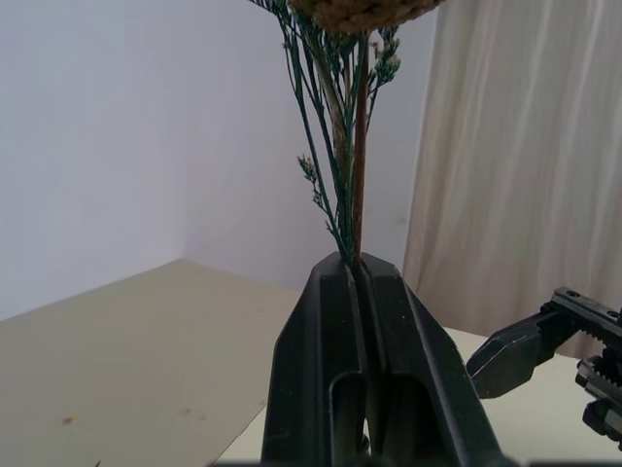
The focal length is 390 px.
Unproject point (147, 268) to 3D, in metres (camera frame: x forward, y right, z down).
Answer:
(0.739, -0.317, 0.063)

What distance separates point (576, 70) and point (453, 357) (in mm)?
1202

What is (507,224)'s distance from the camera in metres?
1.14

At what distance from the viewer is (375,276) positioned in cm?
7.8

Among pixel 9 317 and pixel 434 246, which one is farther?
pixel 434 246

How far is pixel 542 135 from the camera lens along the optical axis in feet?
3.42

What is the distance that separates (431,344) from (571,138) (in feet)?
3.91

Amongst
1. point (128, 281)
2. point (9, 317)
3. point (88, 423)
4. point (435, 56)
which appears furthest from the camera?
point (435, 56)

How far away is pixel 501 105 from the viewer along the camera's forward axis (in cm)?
107.7

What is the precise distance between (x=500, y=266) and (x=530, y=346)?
1109 mm

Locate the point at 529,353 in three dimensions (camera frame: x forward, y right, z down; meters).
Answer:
(0.175, 0.101, 0.055)

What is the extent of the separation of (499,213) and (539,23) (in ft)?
1.69

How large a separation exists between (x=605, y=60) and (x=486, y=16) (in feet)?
1.05

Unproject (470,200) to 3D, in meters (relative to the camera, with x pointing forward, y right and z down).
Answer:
(1.175, 0.492, -0.107)

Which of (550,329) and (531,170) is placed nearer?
(550,329)

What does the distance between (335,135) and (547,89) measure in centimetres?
117.3

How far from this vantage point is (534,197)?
108.5 cm

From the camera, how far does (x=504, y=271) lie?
46.05 inches

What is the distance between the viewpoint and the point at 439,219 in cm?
123.7

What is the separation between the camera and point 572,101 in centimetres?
98.5

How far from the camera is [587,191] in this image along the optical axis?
1.02 meters

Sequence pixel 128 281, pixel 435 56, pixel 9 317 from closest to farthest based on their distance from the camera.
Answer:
pixel 9 317, pixel 128 281, pixel 435 56
